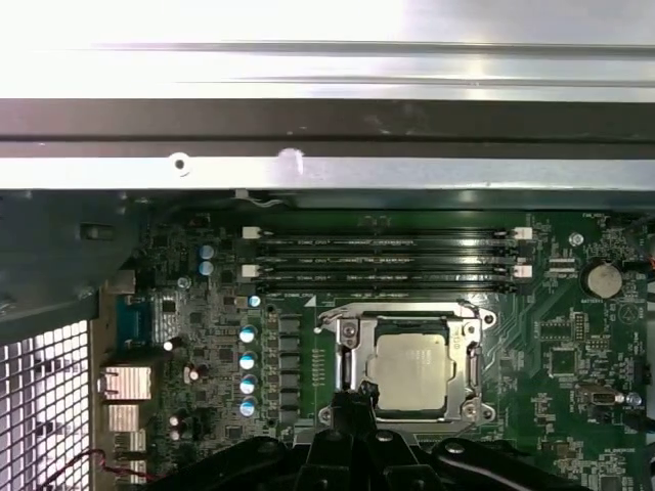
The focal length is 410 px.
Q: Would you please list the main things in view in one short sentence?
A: The view shows a green circuit board with a processor in its socket, memory slots, a round coin battery, a metal case and a black gripper.
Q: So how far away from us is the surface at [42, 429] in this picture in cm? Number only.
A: 24.6
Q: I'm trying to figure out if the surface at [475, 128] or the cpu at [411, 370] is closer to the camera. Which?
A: surface at [475, 128]
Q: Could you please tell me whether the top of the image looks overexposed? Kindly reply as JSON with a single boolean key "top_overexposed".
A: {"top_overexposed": true}
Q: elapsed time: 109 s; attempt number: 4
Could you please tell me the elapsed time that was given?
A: 109 seconds
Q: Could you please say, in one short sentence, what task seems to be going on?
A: A robot or hand-held gripper seems to be working near the processor socket inside an open computer.
